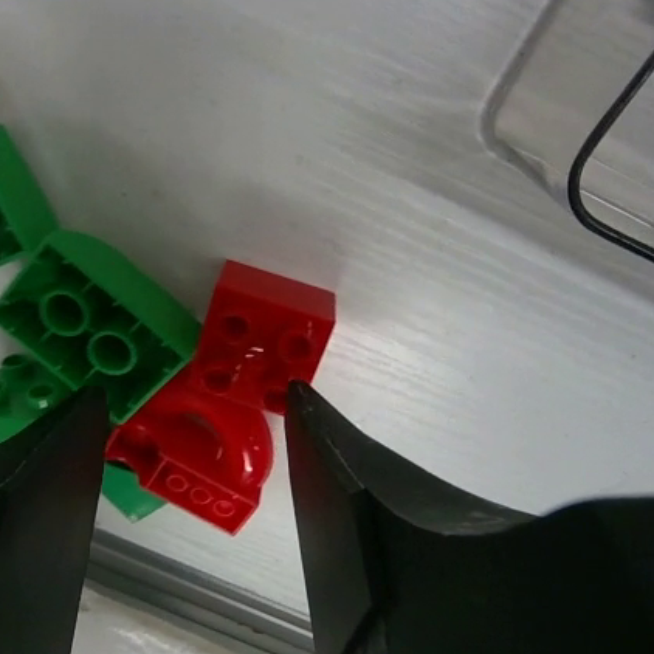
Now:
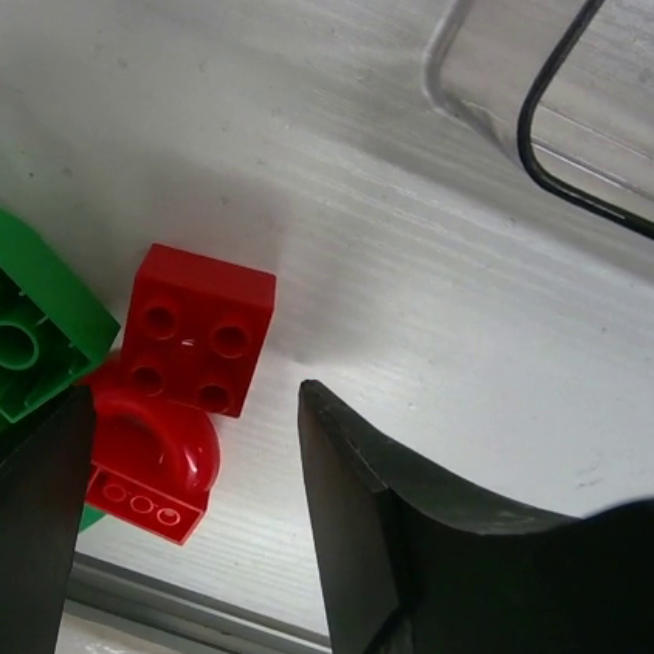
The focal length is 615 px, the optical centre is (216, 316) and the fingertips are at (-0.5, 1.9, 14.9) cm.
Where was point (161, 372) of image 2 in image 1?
[231, 375]
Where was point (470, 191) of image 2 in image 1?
[516, 226]
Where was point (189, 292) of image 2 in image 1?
[262, 303]
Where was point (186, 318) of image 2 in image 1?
[257, 327]
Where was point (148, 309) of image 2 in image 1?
[223, 317]
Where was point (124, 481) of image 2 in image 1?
[186, 472]
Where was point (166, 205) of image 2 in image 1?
[242, 226]
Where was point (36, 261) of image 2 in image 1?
[127, 277]
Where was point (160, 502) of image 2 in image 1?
[217, 495]
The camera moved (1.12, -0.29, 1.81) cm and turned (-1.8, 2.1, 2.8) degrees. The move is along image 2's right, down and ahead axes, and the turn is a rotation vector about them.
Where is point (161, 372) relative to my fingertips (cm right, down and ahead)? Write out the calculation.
Same point in image 1: (231, 375)
Lens distortion: small
Without the rotation = (231, 375) rotated by (1.8, -2.1, -2.8) degrees = (211, 355)
Parallax in x = 211 - 161 = 50 px
Pixels from centre = 211 - 216 = -5 px
Depth = (focal length * move right - pixels from centre * move ahead) / parallax = (615 * 1.12 - (-5) * 1.81) / 50 = (688.8 - (-9.05)) / 50 = 697.85 / 50 = 14.0 cm
Right of the camera = (x - centre x) * depth / focal length = (161 - 216) * 14.0 / 615 = -1.3 cm
Down from the camera = (y - centre y) * depth / focal length = (372 - 316) * 14.0 / 615 = 1.3 cm
From the fingertips = (right, down, depth) - fingertips = (-1.3, 1.3, 14.0) - (-0.5, 1.9, 14.9) = (-0.8, -0.6, -0.9) cm
Would the fingertips close on that exact spot? maybe
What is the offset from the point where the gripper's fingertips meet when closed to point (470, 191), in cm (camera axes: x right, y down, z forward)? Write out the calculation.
Same point in image 1: (516, 226)
Lens distortion: small, but the parallax is too slight for a reliable depth
Depth ≈ 13.5 cm
Right of the camera = (x - centre x) * depth / focal length = (470 - 216) * 13.5 / 615 = 5.6 cm
Down from the camera = (y - centre y) * depth / focal length = (191 - 316) * 13.5 / 615 = -2.7 cm
From the fingertips = (right, down, depth) - fingertips = (5.6, -2.7, 13.5) - (-0.5, 1.9, 14.9) = (6.1, -4.6, -1.4) cm
Would the fingertips close on that exact spot? no
